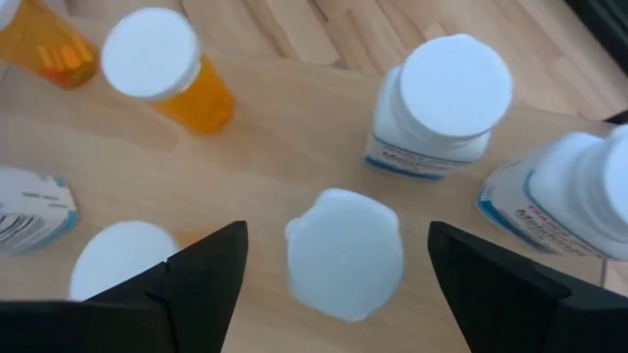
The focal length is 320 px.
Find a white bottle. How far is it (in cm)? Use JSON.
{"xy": [28, 205], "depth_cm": 17.1}
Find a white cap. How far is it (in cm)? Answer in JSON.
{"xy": [342, 252], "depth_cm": 10.8}
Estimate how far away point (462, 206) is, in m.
0.187
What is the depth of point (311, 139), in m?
0.201
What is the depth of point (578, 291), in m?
0.060
